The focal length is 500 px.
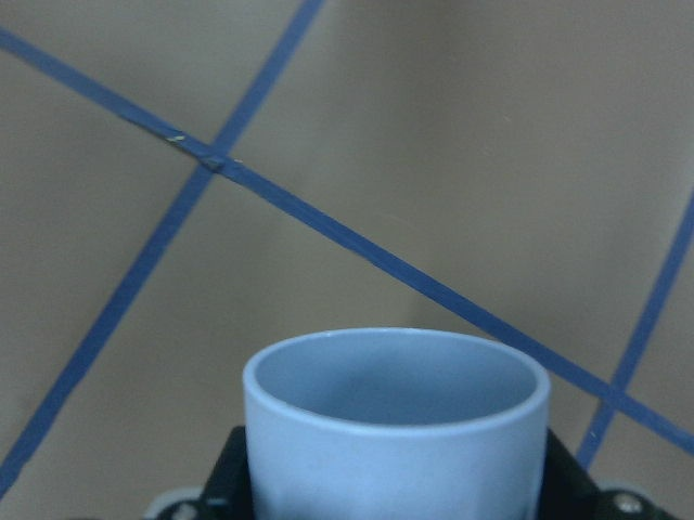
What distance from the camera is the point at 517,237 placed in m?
0.28

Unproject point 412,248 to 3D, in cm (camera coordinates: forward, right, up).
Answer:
(26.8, 3.4, 0.7)

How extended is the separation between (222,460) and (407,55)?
0.766 ft

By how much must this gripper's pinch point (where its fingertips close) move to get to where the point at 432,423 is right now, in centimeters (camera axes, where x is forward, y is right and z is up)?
(5.0, 2.3, -0.9)

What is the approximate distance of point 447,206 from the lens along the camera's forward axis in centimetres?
27.4

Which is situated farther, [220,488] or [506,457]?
[506,457]

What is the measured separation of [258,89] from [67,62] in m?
0.10

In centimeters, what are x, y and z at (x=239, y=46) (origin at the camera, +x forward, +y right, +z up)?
(26.8, -5.8, 11.5)

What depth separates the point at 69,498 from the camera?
0.762 feet

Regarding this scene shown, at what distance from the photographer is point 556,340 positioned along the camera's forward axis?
0.27 meters

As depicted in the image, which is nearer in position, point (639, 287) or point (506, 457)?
point (506, 457)

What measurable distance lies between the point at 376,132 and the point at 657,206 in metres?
0.17

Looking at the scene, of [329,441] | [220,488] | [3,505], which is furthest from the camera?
[3,505]

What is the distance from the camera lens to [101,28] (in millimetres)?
259

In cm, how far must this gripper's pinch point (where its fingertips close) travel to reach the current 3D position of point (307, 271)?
11.7

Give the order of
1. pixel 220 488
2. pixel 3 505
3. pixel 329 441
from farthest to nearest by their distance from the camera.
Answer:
1. pixel 3 505
2. pixel 329 441
3. pixel 220 488

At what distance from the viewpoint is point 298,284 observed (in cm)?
25.8

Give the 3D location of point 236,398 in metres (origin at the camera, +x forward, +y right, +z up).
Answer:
(0.248, -0.055, -0.067)

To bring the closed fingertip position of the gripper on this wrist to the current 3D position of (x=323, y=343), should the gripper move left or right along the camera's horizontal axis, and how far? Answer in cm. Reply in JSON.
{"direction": "left", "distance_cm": 2.3}

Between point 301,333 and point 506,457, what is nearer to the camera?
point 506,457

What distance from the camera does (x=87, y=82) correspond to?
0.26 metres

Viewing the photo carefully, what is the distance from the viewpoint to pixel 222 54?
266mm

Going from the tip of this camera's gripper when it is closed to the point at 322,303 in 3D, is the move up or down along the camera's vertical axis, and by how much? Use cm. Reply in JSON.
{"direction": "up", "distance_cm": 3.6}

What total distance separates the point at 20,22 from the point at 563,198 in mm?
302

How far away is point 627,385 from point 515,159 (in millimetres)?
139

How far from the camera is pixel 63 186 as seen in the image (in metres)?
0.25

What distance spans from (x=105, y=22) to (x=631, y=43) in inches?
11.72
